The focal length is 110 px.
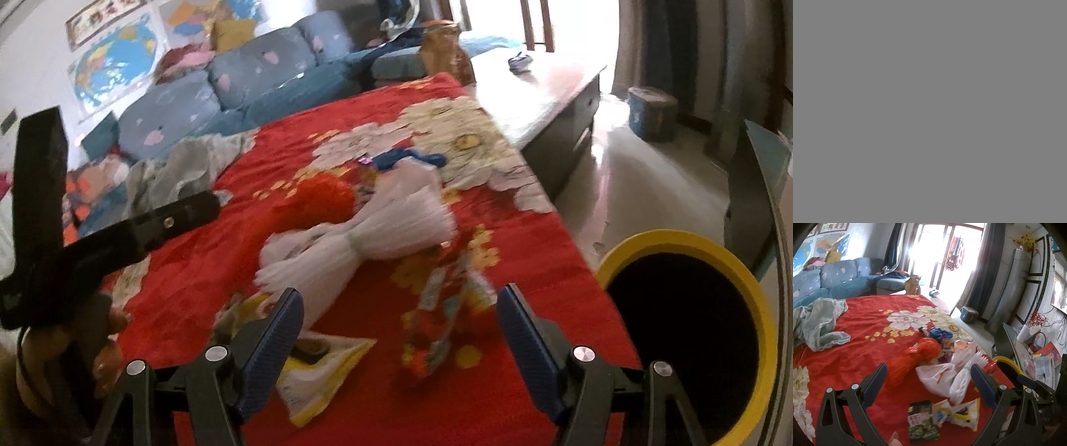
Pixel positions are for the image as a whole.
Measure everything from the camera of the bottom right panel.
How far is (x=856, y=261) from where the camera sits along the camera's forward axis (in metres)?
1.61

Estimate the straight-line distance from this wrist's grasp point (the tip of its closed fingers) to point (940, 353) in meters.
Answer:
0.14

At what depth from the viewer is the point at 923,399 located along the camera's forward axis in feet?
0.58

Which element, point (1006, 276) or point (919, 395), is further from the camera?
point (1006, 276)

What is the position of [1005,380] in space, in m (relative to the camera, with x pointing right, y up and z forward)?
(0.240, -0.140, 0.244)

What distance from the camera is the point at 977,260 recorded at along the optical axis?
4.803ft

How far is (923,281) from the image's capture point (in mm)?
2078

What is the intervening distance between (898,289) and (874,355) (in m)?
1.64

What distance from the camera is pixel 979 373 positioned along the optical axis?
3.57 inches

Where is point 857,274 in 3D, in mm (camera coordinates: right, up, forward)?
(-1716, 1472, 1774)

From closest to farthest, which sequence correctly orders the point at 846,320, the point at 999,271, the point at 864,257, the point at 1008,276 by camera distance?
the point at 846,320
the point at 1008,276
the point at 999,271
the point at 864,257

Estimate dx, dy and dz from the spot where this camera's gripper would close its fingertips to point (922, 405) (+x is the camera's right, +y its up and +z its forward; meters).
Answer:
(-0.011, -0.077, 0.011)

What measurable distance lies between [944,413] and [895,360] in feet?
0.45

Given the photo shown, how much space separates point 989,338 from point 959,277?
1.88m

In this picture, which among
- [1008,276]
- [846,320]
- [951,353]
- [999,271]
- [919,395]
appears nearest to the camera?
[919,395]

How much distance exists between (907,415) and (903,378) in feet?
0.25

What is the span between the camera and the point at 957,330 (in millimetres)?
401

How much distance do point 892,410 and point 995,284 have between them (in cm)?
229.9

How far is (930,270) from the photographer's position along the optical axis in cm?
227.0

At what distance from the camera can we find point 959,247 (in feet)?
6.37

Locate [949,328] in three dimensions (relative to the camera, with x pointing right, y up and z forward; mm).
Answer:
(77, 28, 404)

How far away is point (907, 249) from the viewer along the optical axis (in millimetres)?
2003

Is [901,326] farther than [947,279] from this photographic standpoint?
No

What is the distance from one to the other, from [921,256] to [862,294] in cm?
173.7

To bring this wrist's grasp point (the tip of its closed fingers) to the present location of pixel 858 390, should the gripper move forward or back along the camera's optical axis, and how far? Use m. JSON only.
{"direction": "back", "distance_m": 0.073}

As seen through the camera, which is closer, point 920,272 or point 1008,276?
point 1008,276

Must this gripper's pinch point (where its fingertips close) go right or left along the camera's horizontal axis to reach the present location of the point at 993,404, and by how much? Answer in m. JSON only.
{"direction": "right", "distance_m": 0.048}
